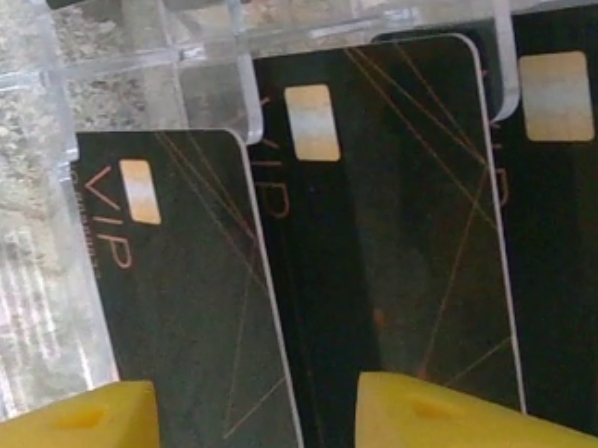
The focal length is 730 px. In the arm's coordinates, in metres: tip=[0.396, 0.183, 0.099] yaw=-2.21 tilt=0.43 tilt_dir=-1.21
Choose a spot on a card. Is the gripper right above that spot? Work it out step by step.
Card: at (167, 210)
Going straight down, the gripper lands at: (232, 366)
Offset right in the image: about -0.008 m
Offset up in the image: about 0.022 m
Image right, in the arm's axes = (cos(yaw), sin(yaw)) = (cos(-2.21), sin(-2.21)) = (-0.597, -0.803)
Image up, in the arm's axes = (-sin(yaw), cos(yaw)) = (0.803, -0.597)
Move = offset right * image right + offset up * image up = -0.008 * (-0.597, -0.803) + 0.022 * (0.803, -0.597) = (0.022, -0.007) m
New position = tip + move = (0.396, 0.183) + (0.022, -0.007) = (0.418, 0.176) m
Distance to move = sqrt(0.022^2 + (-0.007)^2) = 0.023 m
Lined up (within 0.02 m)? 0.023 >= 0.02, so no
